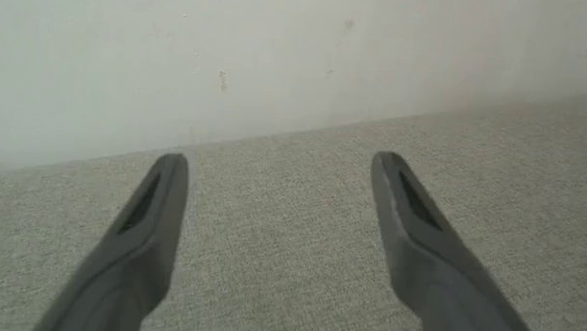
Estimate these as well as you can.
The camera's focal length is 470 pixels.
Tell me if the point at [550, 165] is farther away than the point at [278, 247]. Reply YES or NO. YES
Report the point-to-point distance between the point at [74, 98] and the point at [539, 234]. A rough figure will do. That's roughly 365 mm.
Please report how much more distance separates the camera from the point at [74, 98] than from the point at [198, 237]. A rough figure will do. About 174 mm.
Let me check the distance from the point at [278, 247] to the point at [329, 242]. A rough figure will do. Around 24 mm.
What's the distance from my viewpoint to the point at [539, 234]? A rough figure will do. Maybe 233 mm.
is the camera less than 97 mm away from the point at [329, 242]
Reply YES or NO. NO
What distance separates the point at [36, 230] from the camera? A rough figure will do. The camera is 242 mm from the point at [36, 230].
So how far is the point at [36, 230] from the point at [198, 237]? A rough figure will do. It's about 83 mm.
